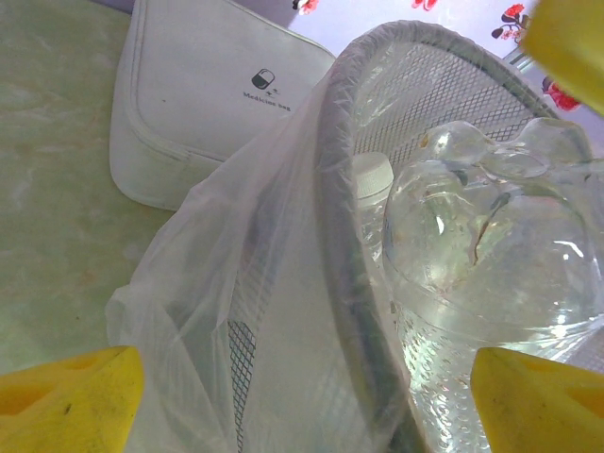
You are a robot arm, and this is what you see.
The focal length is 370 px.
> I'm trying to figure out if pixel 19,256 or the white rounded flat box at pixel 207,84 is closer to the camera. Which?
pixel 19,256
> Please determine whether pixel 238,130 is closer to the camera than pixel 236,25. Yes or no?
yes
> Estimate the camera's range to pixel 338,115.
about 9.7 cm
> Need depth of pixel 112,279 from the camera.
about 31.1 cm
